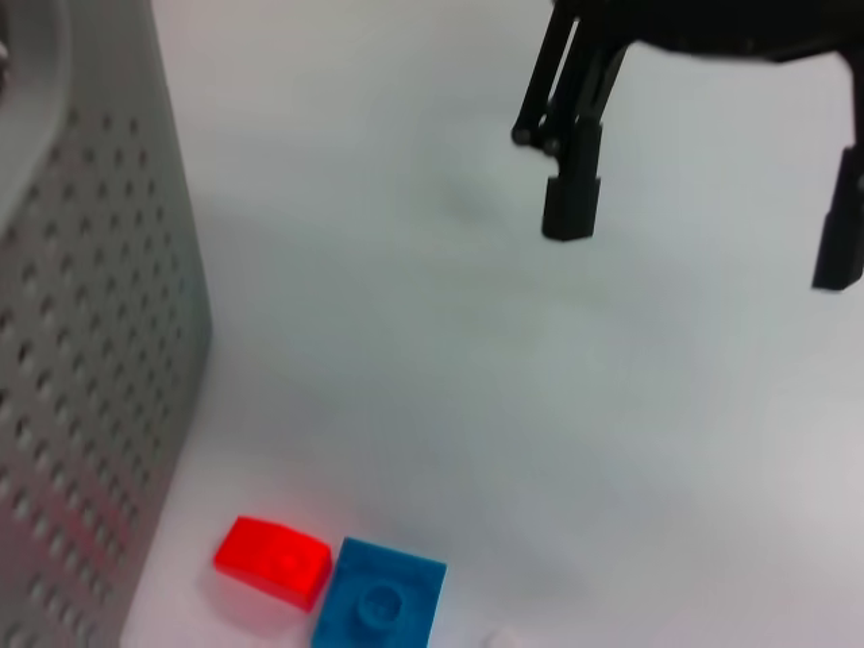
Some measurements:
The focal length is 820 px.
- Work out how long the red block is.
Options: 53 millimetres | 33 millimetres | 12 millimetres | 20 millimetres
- 33 millimetres
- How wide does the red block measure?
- 20 millimetres.
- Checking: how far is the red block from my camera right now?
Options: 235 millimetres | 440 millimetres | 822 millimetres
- 235 millimetres
